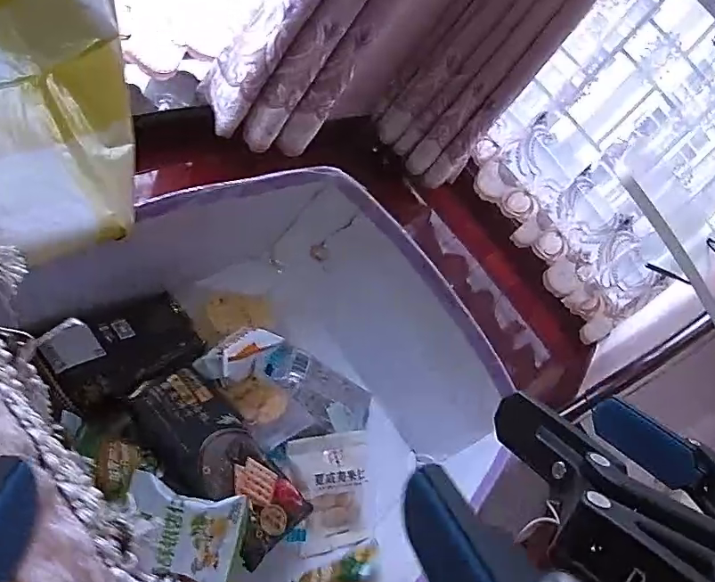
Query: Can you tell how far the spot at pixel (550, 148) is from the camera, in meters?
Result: 1.575 meters
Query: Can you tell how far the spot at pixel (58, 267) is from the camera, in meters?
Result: 0.256 meters
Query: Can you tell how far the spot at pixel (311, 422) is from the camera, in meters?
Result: 0.377 meters
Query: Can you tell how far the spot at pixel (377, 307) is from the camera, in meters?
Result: 0.447 meters
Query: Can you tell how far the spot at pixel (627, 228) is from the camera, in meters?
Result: 1.514 meters
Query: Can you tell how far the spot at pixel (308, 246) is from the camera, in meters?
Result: 0.460 meters
